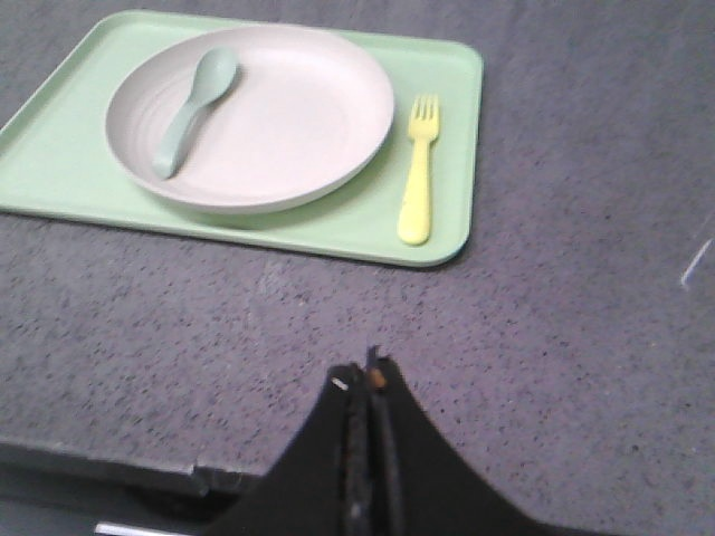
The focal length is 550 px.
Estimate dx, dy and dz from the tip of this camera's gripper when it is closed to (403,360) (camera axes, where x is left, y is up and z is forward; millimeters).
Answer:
(-27, -31, 213)

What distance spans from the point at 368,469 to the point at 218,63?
18.73 inches

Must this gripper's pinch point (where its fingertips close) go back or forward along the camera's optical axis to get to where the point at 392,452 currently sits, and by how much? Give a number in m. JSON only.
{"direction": "back", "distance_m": 0.038}

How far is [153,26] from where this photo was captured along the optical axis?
55.8 centimetres

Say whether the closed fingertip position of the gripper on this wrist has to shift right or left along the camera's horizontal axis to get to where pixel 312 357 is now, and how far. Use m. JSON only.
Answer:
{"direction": "left", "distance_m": 0.028}

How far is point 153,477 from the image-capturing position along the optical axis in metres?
0.300

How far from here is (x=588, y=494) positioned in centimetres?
28.2

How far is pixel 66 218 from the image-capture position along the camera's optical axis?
39.8 centimetres

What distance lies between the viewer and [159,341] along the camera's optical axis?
0.338 meters

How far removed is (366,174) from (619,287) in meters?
0.196

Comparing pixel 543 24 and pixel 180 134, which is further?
pixel 543 24

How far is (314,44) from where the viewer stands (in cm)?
51.3

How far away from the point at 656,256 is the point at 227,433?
0.993 ft

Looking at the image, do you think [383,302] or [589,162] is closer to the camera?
[383,302]

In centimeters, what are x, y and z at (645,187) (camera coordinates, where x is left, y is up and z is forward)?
(-22.1, 5.2, 42.1)

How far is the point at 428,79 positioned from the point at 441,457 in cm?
47.2

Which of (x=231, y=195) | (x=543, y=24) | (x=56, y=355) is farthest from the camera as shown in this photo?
(x=543, y=24)

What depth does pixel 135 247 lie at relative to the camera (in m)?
0.385

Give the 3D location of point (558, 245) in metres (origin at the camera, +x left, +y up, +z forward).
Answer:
(-0.142, 0.007, 0.386)

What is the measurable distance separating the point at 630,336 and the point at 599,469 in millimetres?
90

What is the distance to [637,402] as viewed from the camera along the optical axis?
1.028 feet

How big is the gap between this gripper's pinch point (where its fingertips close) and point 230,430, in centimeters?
21.0

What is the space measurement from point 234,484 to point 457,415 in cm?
12.8

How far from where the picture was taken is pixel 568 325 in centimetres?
34.5

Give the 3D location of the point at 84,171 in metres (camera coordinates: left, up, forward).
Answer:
(0.208, 0.065, 0.428)

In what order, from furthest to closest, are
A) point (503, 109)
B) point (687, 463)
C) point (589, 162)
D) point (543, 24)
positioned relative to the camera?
point (543, 24) > point (503, 109) > point (589, 162) > point (687, 463)

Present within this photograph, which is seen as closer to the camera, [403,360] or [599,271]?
[403,360]
